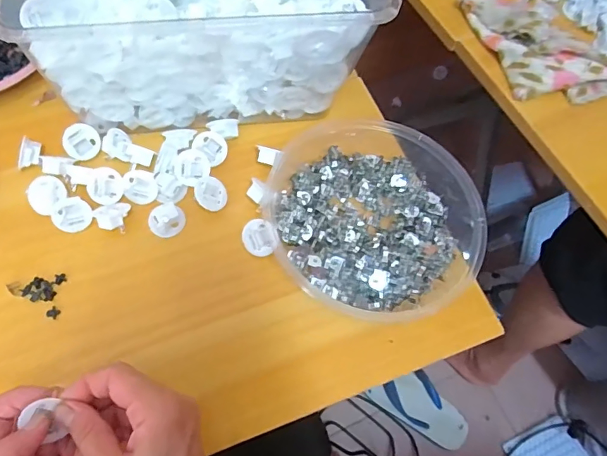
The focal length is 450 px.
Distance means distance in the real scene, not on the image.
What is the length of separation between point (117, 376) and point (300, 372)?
0.500 ft

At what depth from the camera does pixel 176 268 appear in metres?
0.390

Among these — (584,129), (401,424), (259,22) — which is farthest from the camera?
(401,424)

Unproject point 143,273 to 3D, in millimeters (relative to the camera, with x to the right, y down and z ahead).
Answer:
(-141, 40, 383)

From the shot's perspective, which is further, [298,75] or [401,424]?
[401,424]

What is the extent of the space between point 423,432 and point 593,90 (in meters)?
0.612

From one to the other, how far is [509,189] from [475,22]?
631 millimetres

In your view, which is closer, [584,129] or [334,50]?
[334,50]

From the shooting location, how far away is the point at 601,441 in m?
0.823

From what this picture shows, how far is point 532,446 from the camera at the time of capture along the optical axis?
85.2 cm

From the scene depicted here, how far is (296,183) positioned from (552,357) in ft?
2.408

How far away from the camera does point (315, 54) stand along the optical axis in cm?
38.1

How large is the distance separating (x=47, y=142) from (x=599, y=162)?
564mm

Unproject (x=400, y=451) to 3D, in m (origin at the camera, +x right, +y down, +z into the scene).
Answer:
(0.168, 0.393, 0.807)

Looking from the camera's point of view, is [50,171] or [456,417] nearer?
[50,171]

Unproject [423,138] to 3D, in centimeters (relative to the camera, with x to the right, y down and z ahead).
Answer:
(10.8, -8.2, 42.8)

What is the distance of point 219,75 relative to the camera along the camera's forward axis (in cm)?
39.3

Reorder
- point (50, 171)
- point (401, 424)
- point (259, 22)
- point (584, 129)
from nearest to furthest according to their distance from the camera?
point (259, 22)
point (50, 171)
point (584, 129)
point (401, 424)

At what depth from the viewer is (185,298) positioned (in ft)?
1.250

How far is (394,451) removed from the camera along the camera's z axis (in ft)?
2.639

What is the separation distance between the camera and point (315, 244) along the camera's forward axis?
0.406 m

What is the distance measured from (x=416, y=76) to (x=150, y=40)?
0.975 metres

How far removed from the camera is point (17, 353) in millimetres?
338
